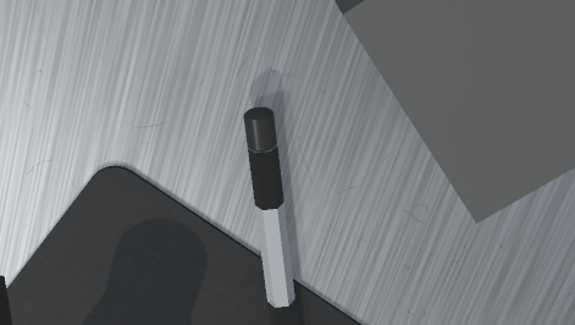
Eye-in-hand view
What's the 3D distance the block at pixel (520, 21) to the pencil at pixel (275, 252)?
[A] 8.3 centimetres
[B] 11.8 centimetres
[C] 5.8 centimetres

[B] 11.8 centimetres

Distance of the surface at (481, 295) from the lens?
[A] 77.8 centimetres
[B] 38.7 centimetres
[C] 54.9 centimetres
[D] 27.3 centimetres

[D] 27.3 centimetres

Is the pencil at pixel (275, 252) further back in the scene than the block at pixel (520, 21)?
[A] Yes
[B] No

[A] Yes

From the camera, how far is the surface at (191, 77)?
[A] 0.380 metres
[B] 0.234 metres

[B] 0.234 metres

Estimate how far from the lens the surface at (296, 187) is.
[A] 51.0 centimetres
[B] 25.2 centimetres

[B] 25.2 centimetres

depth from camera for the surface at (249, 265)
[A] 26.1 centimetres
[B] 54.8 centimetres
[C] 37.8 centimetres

[A] 26.1 centimetres

